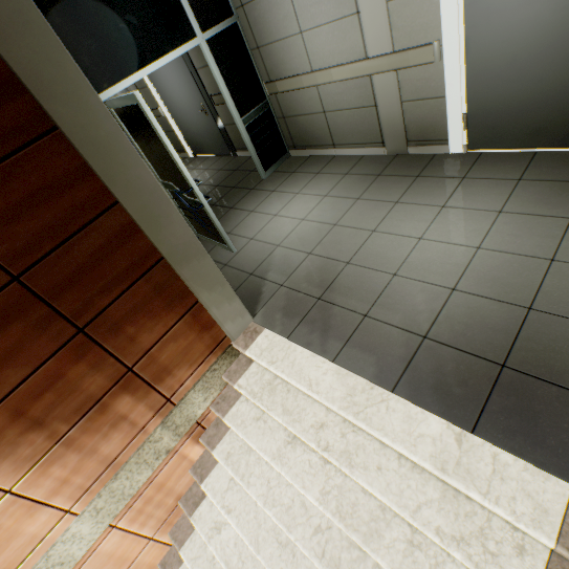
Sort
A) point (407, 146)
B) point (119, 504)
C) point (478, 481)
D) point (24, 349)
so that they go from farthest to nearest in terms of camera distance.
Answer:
point (407, 146), point (119, 504), point (24, 349), point (478, 481)

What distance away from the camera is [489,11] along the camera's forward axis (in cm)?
288

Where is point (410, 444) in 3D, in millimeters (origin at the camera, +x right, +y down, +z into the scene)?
(751, 958, 2036)

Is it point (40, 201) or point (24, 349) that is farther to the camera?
point (24, 349)

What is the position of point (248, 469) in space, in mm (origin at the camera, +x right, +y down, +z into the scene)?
(-302, 1553, 2825)

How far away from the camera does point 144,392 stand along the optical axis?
2657 mm

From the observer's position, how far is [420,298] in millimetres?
2732

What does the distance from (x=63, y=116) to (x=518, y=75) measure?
371 cm

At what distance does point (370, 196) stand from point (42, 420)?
3.72m

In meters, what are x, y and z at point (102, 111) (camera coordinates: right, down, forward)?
(-1.08, -1.02, 1.94)

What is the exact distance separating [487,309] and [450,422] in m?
0.90

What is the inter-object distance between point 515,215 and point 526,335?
1273 mm

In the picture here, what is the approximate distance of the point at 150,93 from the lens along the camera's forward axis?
23.3 ft

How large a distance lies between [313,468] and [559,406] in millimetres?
1581

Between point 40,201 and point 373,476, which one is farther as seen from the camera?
point 373,476

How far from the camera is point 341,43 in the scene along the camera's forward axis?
386cm

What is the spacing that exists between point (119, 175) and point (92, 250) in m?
0.51

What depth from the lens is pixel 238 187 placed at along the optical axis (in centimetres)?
565

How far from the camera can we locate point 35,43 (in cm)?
166

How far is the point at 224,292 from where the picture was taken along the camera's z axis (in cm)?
294

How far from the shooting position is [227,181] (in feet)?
19.7

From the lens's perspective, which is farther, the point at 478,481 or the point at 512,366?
the point at 512,366

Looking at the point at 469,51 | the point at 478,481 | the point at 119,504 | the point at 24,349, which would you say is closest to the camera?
the point at 478,481
